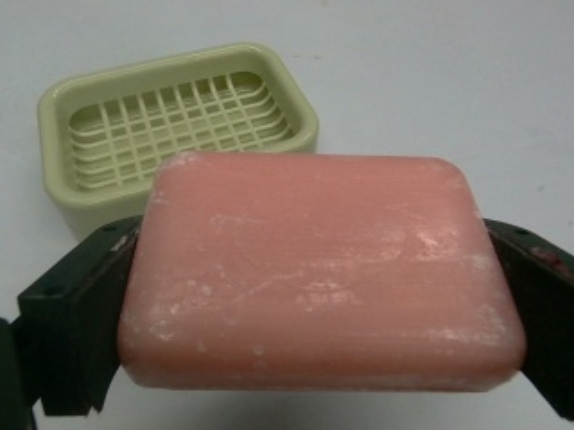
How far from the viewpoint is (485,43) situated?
279 mm

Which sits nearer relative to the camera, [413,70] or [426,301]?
[426,301]

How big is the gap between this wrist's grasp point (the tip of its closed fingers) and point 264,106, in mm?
116

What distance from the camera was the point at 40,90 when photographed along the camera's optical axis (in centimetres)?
22.8

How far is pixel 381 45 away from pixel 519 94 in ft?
0.306

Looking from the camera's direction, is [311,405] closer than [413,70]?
Yes

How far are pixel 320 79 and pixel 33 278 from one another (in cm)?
19.2

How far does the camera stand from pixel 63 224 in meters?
0.178

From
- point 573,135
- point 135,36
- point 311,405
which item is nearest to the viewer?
point 311,405

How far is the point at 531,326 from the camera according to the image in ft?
0.245

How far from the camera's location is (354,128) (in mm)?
225

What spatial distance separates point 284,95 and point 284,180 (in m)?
0.122

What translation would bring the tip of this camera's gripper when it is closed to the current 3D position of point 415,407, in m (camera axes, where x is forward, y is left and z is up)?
(0.033, -0.043, -0.064)

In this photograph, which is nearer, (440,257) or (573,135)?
(440,257)

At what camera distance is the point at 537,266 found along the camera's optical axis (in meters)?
0.073

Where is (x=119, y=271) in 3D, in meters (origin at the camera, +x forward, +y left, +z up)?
(0.074, 0.033, -0.011)

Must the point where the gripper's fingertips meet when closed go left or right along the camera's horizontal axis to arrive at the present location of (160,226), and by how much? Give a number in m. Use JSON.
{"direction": "left", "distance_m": 0.029}

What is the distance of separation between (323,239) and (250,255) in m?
0.015

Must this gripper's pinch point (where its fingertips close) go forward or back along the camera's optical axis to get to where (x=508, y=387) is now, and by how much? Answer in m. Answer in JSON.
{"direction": "forward", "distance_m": 0.038}

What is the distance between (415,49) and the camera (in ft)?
0.889

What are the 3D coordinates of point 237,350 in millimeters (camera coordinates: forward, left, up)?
(64, 8, -22)

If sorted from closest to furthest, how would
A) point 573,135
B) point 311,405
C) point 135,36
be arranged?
point 311,405 → point 573,135 → point 135,36

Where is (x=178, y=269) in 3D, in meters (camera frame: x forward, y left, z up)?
(0.070, 0.020, -0.010)

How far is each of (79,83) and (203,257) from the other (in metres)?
0.161

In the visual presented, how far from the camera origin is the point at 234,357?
0.064 metres

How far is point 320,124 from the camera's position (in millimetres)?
225

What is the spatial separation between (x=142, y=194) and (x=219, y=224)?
91mm
